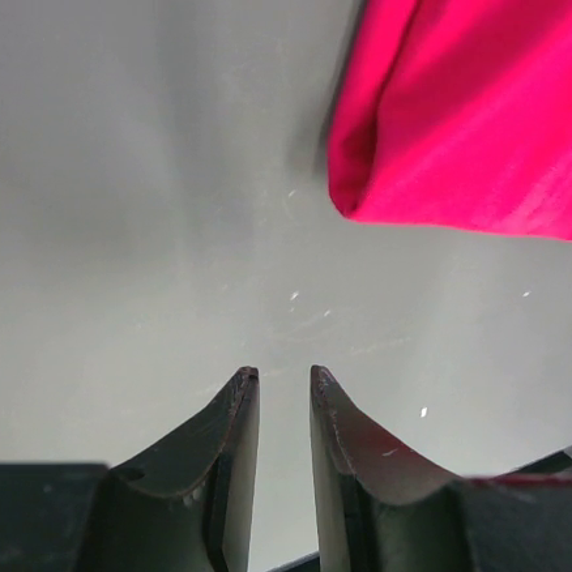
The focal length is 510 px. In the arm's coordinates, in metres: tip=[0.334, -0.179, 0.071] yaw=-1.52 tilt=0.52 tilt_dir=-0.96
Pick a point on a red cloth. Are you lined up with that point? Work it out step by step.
Red cloth: pixel (495, 116)
Where the gripper would land: (216, 286)
Offset right in the image ~ 0.098 m
Offset up in the image ~ 0.056 m
Image right, in the arm's axes = (cos(yaw), sin(yaw)) = (cos(-1.52), sin(-1.52)) = (0.051, -0.999)
Image up, in the arm's axes = (-sin(yaw), cos(yaw)) = (0.999, 0.051)
Move = offset right * image right + offset up * image up = 0.098 * (0.051, -0.999) + 0.056 * (0.999, 0.051) = (0.061, -0.095) m
Goal = tip + move = (0.334, -0.179) + (0.061, -0.095) = (0.395, -0.274) m
Length of the move = sqrt(0.061**2 + (-0.095)**2) = 0.113 m
Lined up (within 0.02 m)? 0.113 >= 0.02, so no
